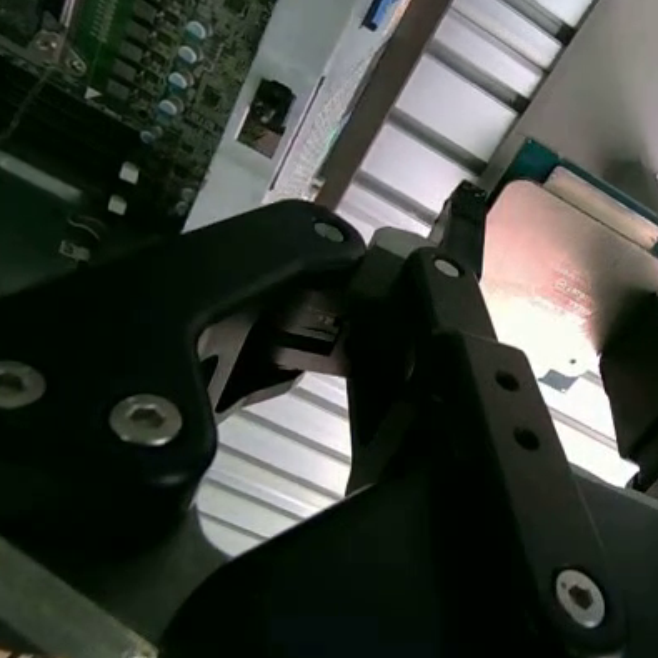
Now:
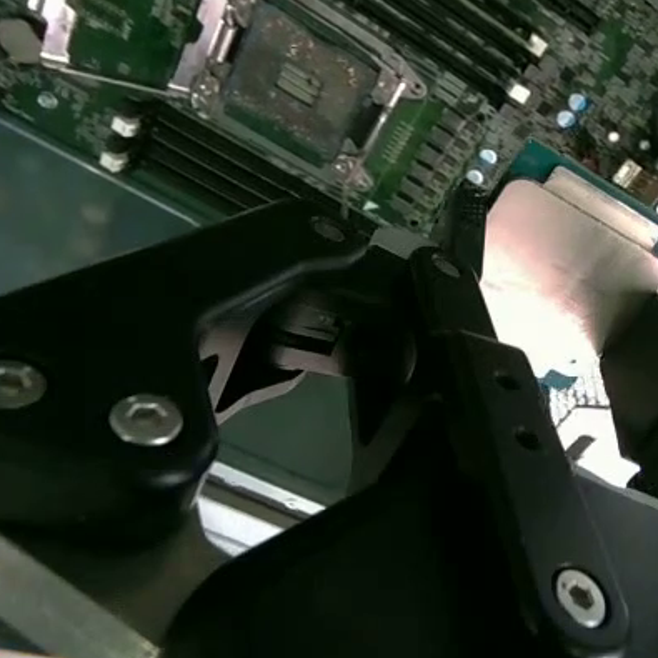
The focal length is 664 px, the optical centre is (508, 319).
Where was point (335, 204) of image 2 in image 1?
[56, 91]
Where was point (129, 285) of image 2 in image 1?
on the gripper
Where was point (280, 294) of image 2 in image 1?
on the gripper
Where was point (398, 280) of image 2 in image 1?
on the gripper
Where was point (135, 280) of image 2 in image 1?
on the gripper
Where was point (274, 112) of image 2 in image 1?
out of view
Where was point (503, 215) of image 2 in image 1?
moved
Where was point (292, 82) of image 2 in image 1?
out of view
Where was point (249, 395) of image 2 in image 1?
on the gripper
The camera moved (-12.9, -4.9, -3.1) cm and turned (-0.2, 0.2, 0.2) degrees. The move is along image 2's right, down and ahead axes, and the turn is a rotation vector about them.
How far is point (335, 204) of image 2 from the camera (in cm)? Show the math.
In image 1: (56, 91)
Lens distortion: too large to triangulate
Estimated depth ≈ 34.2 cm
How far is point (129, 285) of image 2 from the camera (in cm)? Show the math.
In image 1: it moves with the camera, so can't triangulate
Estimated depth ≈ 7.6 cm
